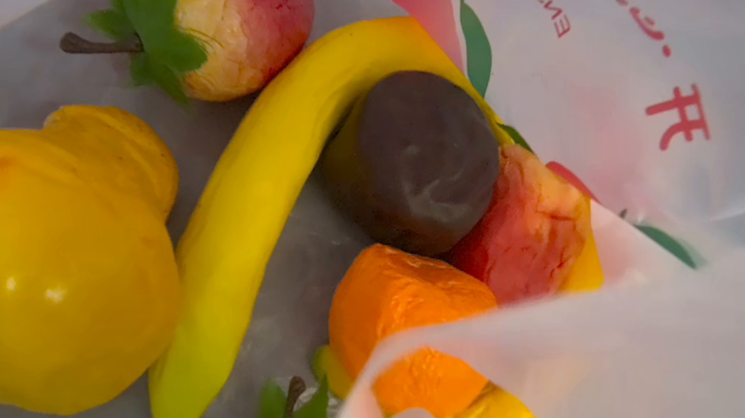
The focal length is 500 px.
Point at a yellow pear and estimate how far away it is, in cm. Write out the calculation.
Pixel: (11, 272)
Edges: (7, 129), (11, 405)
Span in pixels = √((11 - 7)² + (405 - 129)²) = 276 px
True span ≈ 5.3 cm
Depth = focal length · true span / span in pixels = 500 · 5.3 / 276 = 9.6 cm
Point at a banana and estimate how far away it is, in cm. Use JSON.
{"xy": [243, 225], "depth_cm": 15.1}
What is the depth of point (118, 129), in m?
0.140
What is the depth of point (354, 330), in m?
0.153
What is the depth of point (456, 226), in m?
0.167
